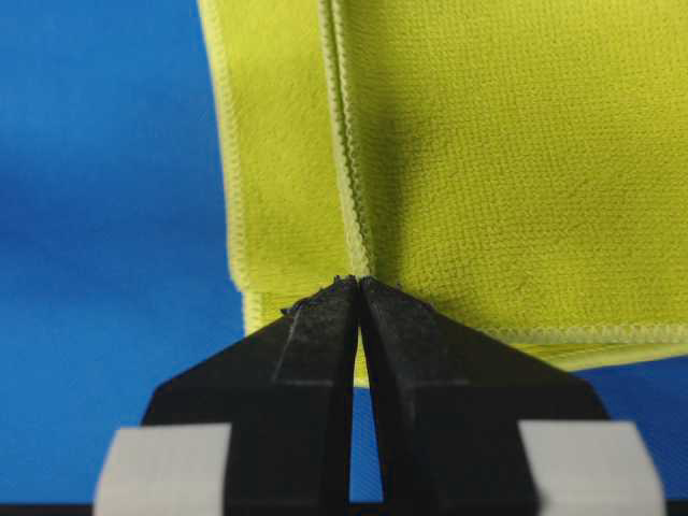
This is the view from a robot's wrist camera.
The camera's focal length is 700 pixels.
### Give the pixel coordinates of any towel.
505,162

### Distance of the point at 561,144 from the lens? Roughly is fine.
17 cm

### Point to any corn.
No corn in view

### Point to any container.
Can't see any container

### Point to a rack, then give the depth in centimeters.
Can't see any rack

